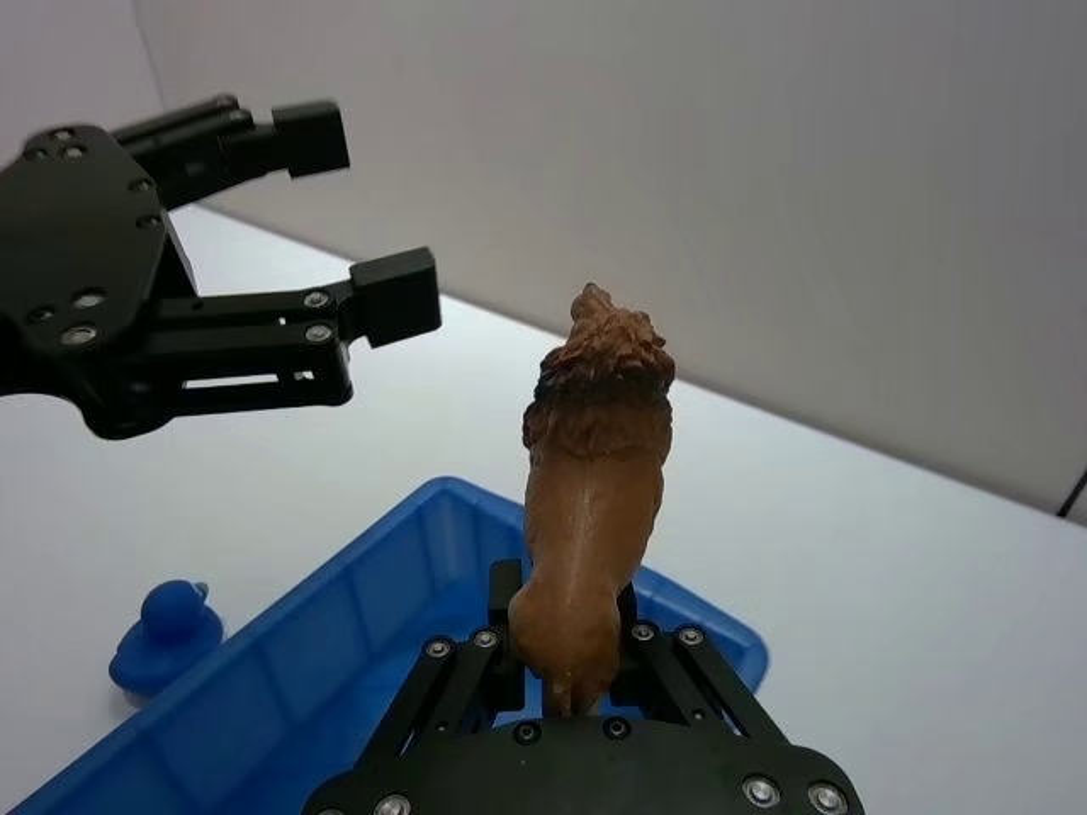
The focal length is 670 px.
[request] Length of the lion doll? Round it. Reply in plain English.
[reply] It's 4 inches long.
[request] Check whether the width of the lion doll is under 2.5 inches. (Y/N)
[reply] Y
